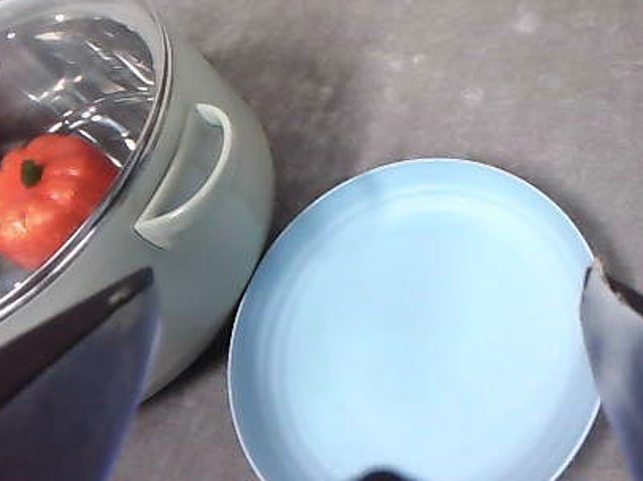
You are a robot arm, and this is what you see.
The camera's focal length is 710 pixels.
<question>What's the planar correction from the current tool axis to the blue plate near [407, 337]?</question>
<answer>right 2.0 cm, down 16.1 cm</answer>
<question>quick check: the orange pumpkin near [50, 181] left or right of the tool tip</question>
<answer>left</answer>
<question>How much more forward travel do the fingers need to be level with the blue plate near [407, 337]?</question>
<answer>20.6 cm</answer>
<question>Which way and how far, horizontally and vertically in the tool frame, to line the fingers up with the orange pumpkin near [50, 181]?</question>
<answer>left 17.5 cm, down 8.7 cm</answer>
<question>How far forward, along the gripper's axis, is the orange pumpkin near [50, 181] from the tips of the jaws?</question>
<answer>24.5 cm</answer>
